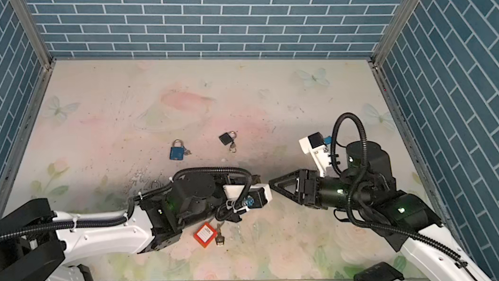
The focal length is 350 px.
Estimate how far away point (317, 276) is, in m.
0.797
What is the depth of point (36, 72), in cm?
122.3
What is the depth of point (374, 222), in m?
0.565
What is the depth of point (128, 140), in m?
1.032
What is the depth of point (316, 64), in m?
1.237
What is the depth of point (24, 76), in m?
1.136
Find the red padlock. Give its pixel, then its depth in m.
(205, 234), 0.838 m
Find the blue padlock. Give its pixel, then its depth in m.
(176, 151), 0.986 m
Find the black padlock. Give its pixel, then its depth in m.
(226, 138), 1.019 m
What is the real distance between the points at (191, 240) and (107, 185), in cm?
26.5
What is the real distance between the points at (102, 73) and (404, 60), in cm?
100.7
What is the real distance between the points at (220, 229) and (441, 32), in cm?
80.2
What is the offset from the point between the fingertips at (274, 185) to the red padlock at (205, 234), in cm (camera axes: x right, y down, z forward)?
-14.4, 14.7, 10.0
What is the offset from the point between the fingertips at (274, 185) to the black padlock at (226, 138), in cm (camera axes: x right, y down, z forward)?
-8.0, -6.0, 28.1
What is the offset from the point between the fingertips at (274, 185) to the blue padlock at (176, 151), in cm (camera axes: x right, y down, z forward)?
-22.3, -2.7, 24.8
